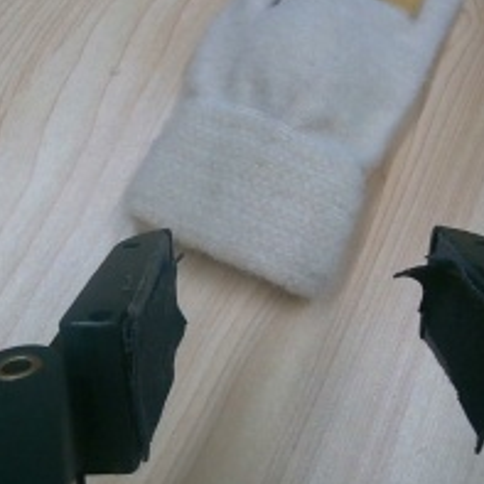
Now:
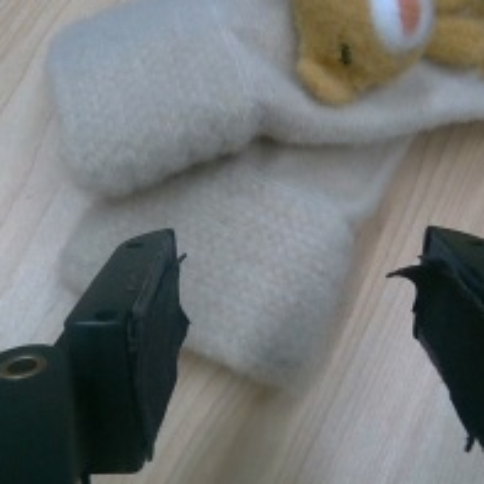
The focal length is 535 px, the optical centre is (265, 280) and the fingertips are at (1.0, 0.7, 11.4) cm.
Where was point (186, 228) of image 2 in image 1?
[230, 170]
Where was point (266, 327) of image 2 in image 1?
[298, 247]
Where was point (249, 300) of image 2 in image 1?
[283, 226]
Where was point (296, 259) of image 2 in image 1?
[320, 194]
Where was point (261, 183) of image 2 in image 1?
[289, 134]
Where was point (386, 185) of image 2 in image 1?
[389, 140]
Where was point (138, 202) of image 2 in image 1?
[188, 150]
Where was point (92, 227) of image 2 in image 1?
[151, 168]
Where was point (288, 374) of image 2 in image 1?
[317, 286]
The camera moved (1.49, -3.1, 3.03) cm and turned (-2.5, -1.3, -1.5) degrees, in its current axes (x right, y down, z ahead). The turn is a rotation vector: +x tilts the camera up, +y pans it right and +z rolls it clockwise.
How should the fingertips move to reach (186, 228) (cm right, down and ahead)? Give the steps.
In image 1: (230, 170)
Lens distortion: small
Without the rotation = (230, 170) rotated by (2.5, 1.3, 1.5) degrees = (245, 145)
Disparity in y = 145 - 228 = -83 px
Pixels from centre = 145 - 280 = -135 px
Depth = (focal length × move down - pixels from centre × move ahead) / disparity = (535 × (-3.1) - (-135) × 3.03) / (-83) = (-1658.5 - (-409.05)) / (-83) = -1249.45 / (-83) = 15.1 cm
Right of the camera = (x - centre x) × depth / focal length = (186 - 265) × 15.1 / 535 = -2.2 cm
Down from the camera = (y - centre y) × depth / focal length = (228 - 280) × 15.1 / 535 = -1.5 cm
From the fingertips = (right, down, depth) - fingertips = (-2.2, -1.5, 15.1) - (1.0, 0.7, 11.4) = (-3.2, -2.2, 3.7) cm
Between the fingers? no
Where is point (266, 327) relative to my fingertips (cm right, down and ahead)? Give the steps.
In image 1: (298, 247)
Lens distortion: small
Without the rotation = (298, 247) rotated by (2.5, 1.3, 1.5) degrees = (312, 224)
Disparity in y = 224 - 327 = -103 px
Pixels from centre = 224 - 280 = -56 px
Depth = (focal length × move down - pixels from centre × move ahead) / disparity = (535 × (-3.1) - (-56) × 3.03) / (-103) = (-1658.5 - (-169.68)) / (-103) = -1488.82 / (-103) = 14.5 cm
Right of the camera = (x - centre x) × depth / focal length = (266 - 265) × 14.5 / 535 = 0.0 cm
Down from the camera = (y - centre y) × depth / focal length = (327 - 280) × 14.5 / 535 = 1.3 cm
From the fingertips = (right, down, depth) - fingertips = (0.0, 1.3, 14.5) - (1.0, 0.7, 11.4) = (-1.0, 0.6, 3.1) cm
Between the fingers? no
